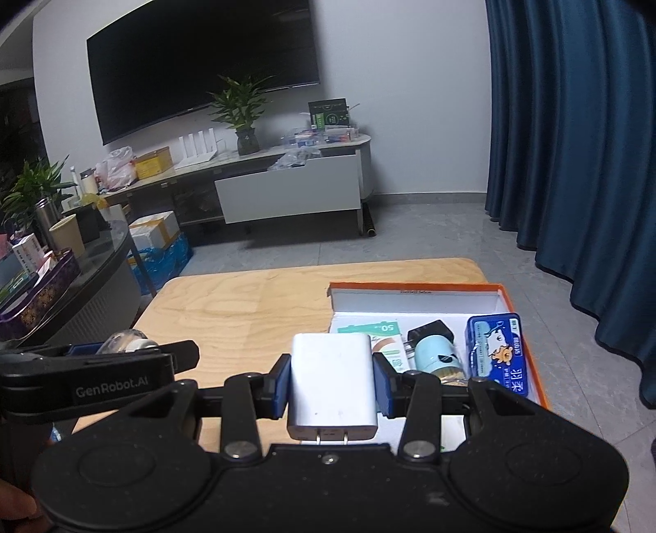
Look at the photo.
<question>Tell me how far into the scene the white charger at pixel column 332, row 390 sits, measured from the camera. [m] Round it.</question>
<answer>0.11</answer>
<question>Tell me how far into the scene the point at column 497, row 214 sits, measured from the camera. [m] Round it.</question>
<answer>1.40</answer>
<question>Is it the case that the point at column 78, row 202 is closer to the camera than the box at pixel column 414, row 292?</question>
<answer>No.</answer>
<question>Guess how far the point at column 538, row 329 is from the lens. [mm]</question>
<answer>807</answer>
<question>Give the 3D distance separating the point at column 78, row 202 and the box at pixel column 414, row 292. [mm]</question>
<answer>1857</answer>
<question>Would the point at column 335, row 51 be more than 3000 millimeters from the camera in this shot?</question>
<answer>No.</answer>
